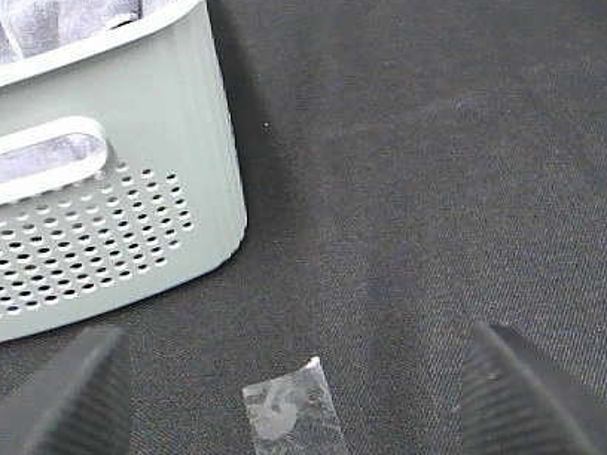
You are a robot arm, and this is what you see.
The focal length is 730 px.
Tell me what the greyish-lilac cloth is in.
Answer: The cloth is in the pale plastic basket with the holes.
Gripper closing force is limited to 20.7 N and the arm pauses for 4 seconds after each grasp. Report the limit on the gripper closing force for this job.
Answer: The gripper closing force is limited to 20.7 N.
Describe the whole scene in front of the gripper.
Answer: A pale grey-green plastic basket with a white rim and rows of small holes stands at the left on a dark woven fabric surface, with greyish cloth inside it. A strip of clear, shiny tape or film lies at the bottom centre, between two blurry dark gripper fingers. The right side of the surface is mostly bare.
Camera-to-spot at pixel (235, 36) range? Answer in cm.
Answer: Approximately 58.2 cm.
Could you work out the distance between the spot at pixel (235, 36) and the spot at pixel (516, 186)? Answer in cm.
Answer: I'd say 25.7 cm.
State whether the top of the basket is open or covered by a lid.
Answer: Open, no lid visible
